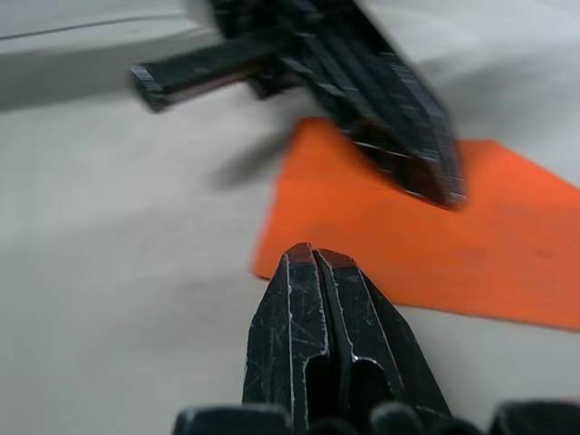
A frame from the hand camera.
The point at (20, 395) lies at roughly 79mm from the camera.
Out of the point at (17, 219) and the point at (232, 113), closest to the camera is the point at (17, 219).
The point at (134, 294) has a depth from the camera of 95mm.
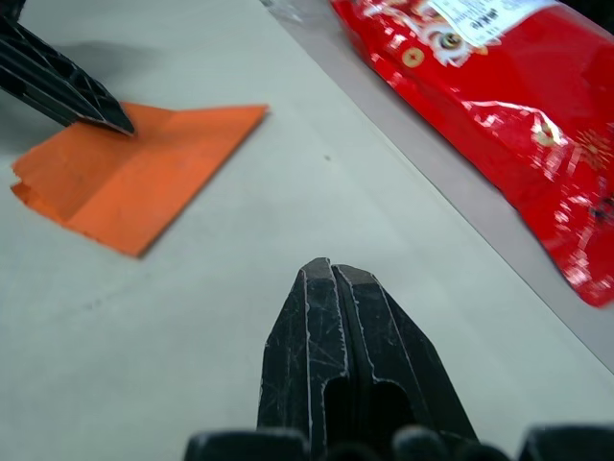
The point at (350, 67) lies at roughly 268mm from the camera.
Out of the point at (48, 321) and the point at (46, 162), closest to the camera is the point at (48, 321).
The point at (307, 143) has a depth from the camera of 214mm.
